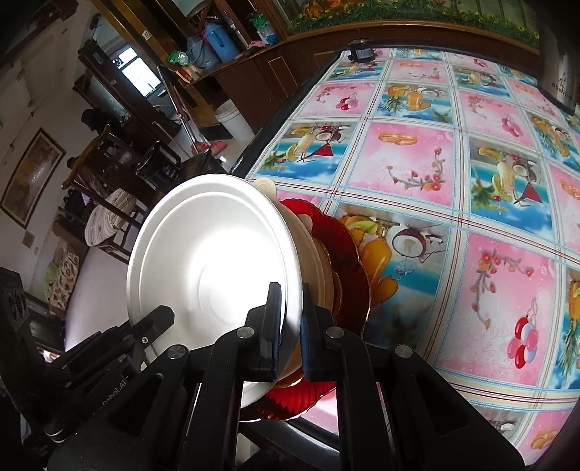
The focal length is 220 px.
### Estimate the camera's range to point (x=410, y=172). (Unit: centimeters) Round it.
22 centimeters or so.

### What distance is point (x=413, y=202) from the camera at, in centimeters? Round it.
About 20 centimeters from the camera.

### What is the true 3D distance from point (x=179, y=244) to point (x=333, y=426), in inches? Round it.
8 inches

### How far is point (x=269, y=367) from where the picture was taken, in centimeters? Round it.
Estimated at 6 centimeters.

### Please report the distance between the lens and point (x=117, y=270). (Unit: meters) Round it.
1.90 meters or so.

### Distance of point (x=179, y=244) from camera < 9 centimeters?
no

